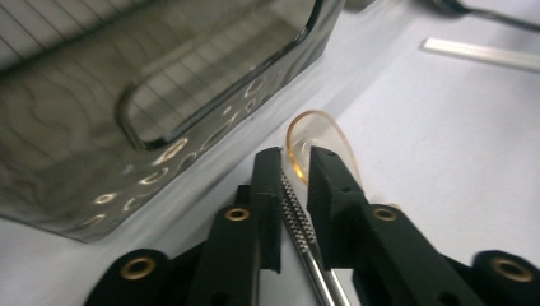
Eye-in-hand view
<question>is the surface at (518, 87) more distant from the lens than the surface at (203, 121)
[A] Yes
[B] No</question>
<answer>A</answer>
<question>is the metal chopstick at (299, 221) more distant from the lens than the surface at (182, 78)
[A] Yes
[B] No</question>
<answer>A</answer>
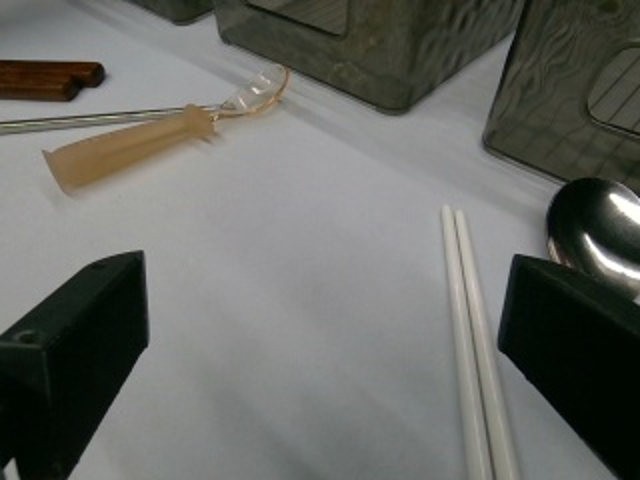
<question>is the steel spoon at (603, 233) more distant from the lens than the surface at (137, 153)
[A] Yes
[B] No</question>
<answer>B</answer>
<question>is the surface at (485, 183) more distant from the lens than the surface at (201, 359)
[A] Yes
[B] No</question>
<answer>A</answer>
